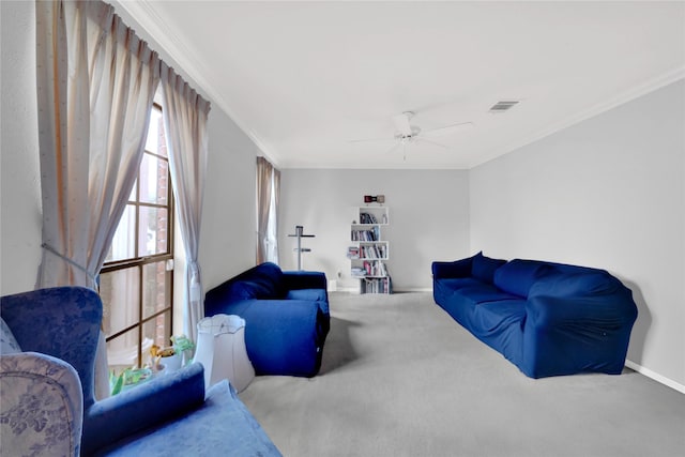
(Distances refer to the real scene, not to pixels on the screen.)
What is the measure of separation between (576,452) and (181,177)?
2.94 meters

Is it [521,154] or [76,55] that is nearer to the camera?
[76,55]

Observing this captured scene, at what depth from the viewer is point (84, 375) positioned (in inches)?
37.6

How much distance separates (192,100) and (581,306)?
347cm

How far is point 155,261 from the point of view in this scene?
1.92 metres

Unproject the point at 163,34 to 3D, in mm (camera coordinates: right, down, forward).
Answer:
(-1142, -1234, 1680)

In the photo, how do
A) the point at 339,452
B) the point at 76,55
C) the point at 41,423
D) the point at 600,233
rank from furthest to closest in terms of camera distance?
the point at 600,233 → the point at 339,452 → the point at 76,55 → the point at 41,423

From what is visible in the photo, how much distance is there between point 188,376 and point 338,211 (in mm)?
4242

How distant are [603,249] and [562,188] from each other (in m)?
0.84

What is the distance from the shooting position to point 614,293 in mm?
2219

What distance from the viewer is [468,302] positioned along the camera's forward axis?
10.4 feet

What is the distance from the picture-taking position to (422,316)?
3762 mm

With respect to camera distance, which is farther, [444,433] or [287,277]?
[287,277]

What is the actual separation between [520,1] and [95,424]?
8.97ft

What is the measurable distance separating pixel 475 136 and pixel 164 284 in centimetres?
394

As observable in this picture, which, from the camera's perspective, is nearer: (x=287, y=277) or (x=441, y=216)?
(x=287, y=277)

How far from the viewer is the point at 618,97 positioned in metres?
2.48

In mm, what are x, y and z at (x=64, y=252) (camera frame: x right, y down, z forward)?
(-1116, 95, 1060)

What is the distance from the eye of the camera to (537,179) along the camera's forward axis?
3.53 metres

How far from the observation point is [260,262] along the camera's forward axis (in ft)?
12.6

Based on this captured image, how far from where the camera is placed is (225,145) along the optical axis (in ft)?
8.82

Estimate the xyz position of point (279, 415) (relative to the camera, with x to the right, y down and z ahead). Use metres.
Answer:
(-0.41, 1.21, 1.71)

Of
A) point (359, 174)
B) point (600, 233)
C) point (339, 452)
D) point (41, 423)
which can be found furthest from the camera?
point (359, 174)
